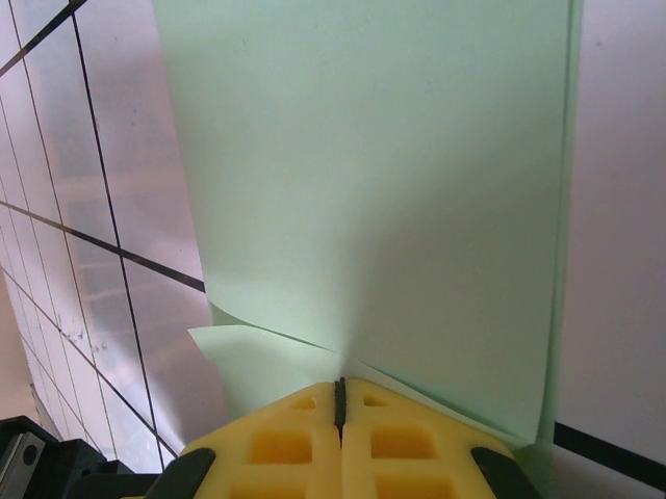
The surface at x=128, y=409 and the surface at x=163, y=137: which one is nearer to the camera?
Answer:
It's the surface at x=163, y=137.
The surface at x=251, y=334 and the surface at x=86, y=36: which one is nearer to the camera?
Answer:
It's the surface at x=251, y=334.
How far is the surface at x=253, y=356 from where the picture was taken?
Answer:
Roughly 0.122 m.
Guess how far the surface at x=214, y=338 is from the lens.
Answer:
0.136 m or so.
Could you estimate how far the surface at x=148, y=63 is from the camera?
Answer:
I'd say 0.127 m.
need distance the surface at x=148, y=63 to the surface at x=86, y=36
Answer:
It's about 0.054 m.
